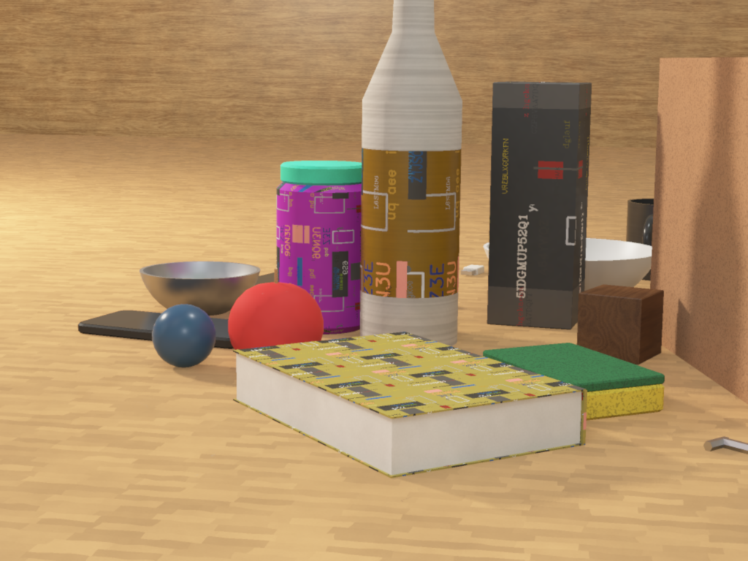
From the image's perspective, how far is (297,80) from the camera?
12.450 feet

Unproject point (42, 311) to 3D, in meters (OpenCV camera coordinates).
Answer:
(-0.284, 0.027, 1.178)

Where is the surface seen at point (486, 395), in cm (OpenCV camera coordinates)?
(6.2, 6.4, 75.9)

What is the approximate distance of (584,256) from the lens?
1167 mm

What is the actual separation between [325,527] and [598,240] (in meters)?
0.75

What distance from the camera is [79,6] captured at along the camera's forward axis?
387.7cm

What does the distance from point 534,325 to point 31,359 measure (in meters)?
0.41

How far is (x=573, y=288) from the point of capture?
1.12m

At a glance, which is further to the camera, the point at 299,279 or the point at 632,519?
the point at 299,279

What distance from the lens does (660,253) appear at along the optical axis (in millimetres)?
1066

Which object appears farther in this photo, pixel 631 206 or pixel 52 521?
pixel 631 206

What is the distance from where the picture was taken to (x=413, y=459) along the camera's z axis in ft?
2.37

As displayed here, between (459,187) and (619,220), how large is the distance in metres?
0.93

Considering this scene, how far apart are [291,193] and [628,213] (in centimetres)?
45.9

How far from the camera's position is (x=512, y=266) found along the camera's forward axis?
44.40 inches

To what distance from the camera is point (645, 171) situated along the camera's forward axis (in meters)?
2.83
